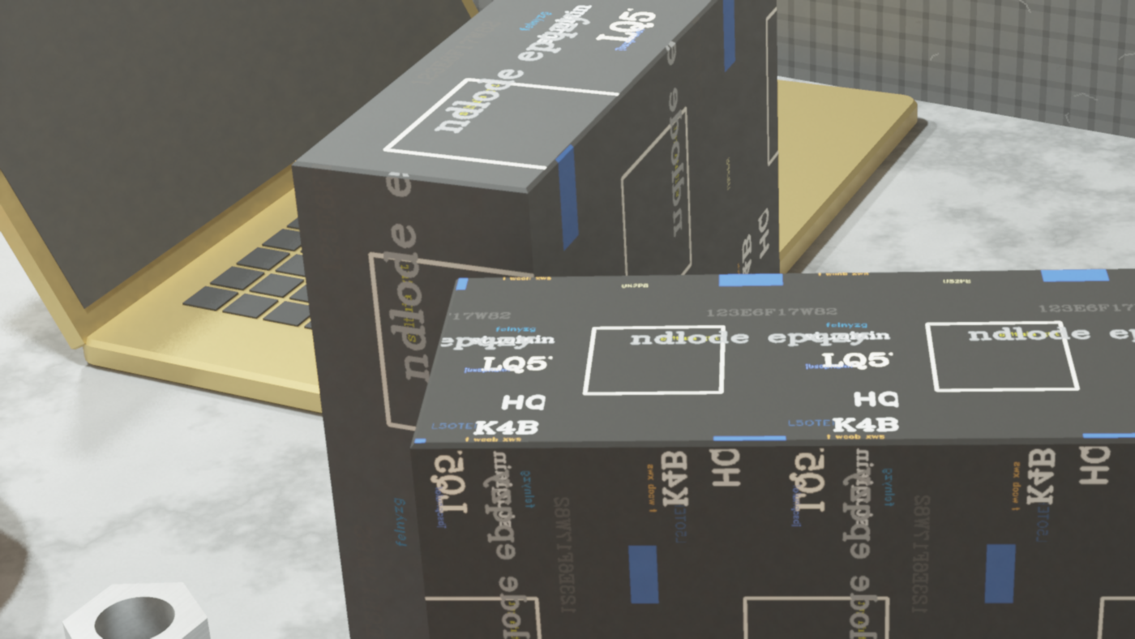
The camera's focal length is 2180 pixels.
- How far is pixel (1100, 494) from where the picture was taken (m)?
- Maybe 0.377 m.
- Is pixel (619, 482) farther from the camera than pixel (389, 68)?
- No.
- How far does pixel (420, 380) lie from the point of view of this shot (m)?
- 0.492 m, roughly.
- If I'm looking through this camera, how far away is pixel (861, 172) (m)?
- It's 0.951 m away.
